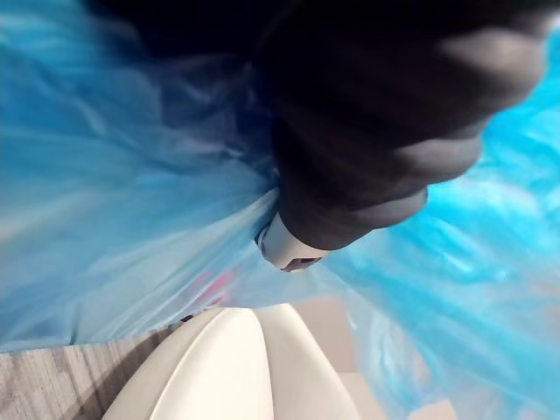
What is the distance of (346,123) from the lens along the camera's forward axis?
0.188 feet

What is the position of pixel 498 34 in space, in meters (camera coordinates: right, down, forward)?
(0.031, -0.027, 0.038)

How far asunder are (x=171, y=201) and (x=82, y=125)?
40 millimetres

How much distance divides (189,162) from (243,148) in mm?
20

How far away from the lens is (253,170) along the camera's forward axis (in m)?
0.101

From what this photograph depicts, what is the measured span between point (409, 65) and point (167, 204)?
0.094 meters

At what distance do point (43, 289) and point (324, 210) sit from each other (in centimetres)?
12.4

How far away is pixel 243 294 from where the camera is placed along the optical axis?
0.183 metres

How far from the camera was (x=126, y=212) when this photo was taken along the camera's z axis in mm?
101

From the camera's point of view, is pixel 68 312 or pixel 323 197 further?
pixel 68 312

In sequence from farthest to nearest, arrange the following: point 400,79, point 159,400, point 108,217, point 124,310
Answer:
point 159,400, point 124,310, point 108,217, point 400,79

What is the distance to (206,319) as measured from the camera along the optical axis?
0.769 m

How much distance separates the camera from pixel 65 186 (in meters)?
0.083

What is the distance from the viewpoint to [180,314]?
17.3cm

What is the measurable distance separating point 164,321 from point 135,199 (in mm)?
107

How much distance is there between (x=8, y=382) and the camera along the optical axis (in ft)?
1.725

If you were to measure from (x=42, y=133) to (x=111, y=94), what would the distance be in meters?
0.022

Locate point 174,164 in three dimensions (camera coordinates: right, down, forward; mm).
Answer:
(-39, -19, 92)

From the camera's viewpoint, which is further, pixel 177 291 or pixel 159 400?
pixel 159 400

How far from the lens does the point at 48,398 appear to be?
0.592 metres

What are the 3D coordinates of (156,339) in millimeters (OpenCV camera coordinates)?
(-453, 420, 917)

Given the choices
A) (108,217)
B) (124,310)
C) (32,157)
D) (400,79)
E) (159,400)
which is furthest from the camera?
(159,400)

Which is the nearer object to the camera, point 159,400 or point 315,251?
point 315,251
